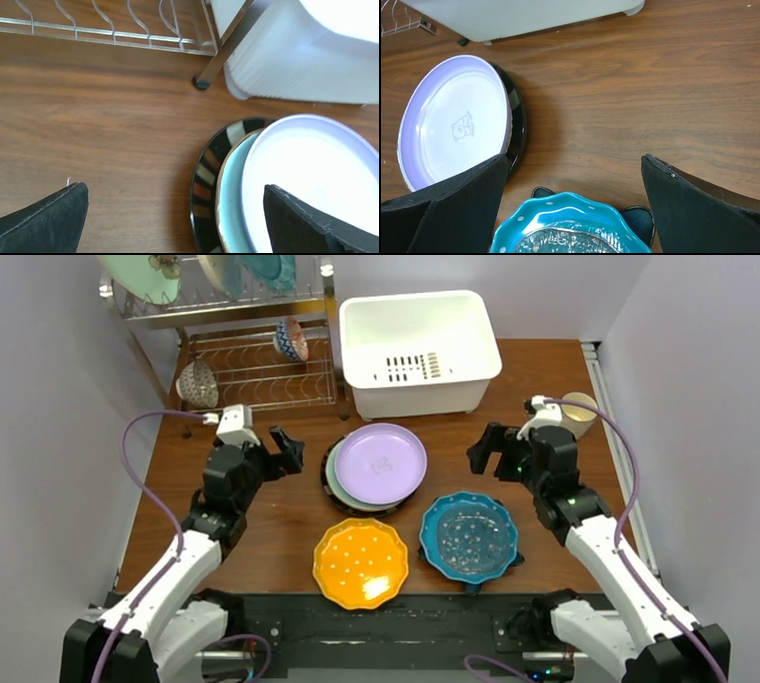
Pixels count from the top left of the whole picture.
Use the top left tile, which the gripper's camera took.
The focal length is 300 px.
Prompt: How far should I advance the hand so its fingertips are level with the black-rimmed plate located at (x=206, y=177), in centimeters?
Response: Approx. 9.3 cm.

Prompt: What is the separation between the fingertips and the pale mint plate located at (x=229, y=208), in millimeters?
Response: About 130 mm from the pale mint plate located at (x=229, y=208).

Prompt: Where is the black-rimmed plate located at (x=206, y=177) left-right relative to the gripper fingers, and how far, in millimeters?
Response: 24 mm right, approximately.

